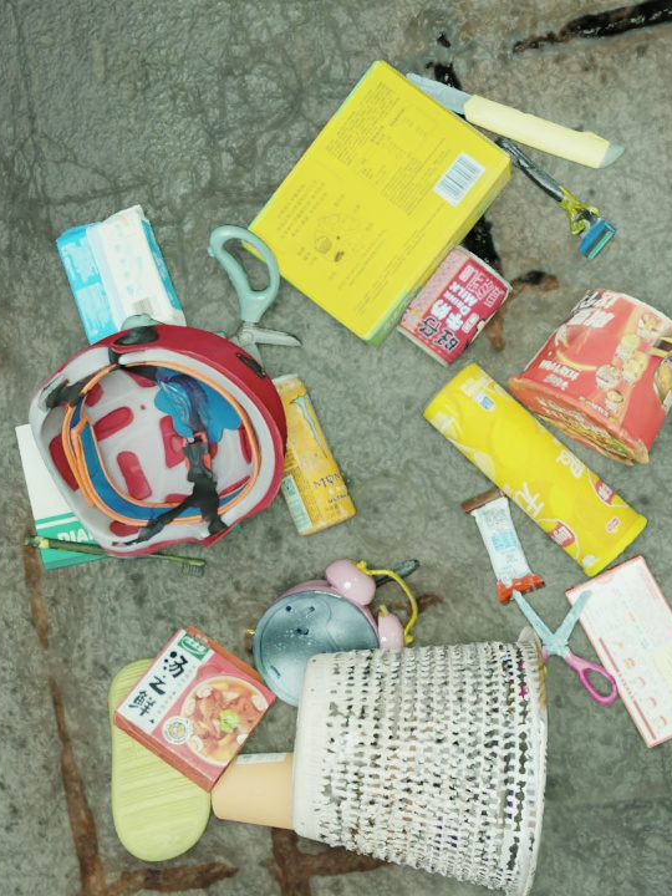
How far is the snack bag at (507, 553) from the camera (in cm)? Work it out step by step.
Edge pixels: (478, 495), (522, 592)
True size parallel to the image plane ≈ 9.9 cm
Size in the image = sqrt((522 - 478)^2 + (592 - 495)^2) = 107 px
Focal length ≈ 1140 px
Depth = focal length * true size / size in the image = 1140 * 9.9 / 107 = 105.5 cm
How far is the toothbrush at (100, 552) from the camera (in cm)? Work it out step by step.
Edge pixels: (24, 542), (205, 567)
True size parallel to the image plane ≈ 18.0 cm
Size in the image = sqrt((205 - 24)^2 + (567 - 542)^2) = 183 px
Depth = focal length * true size / size in the image = 1140 * 18.0 / 183 = 112.1 cm
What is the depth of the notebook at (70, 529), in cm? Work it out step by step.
Edge pixels: (16, 427), (204, 572)
True size parallel to the image plane ≈ 23.6 cm
Size in the image = sqrt((204 - 16)^2 + (572 - 427)^2) = 237 px
Depth = focal length * true size / size in the image = 1140 * 23.6 / 237 = 113.5 cm
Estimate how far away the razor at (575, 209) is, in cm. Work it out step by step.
Edge pixels: (495, 141), (607, 243)
True size parallel to the image plane ≈ 13.9 cm
Size in the image = sqrt((607 - 495)^2 + (243 - 141)^2) = 151 px
Depth = focal length * true size / size in the image = 1140 * 13.9 / 151 = 104.9 cm
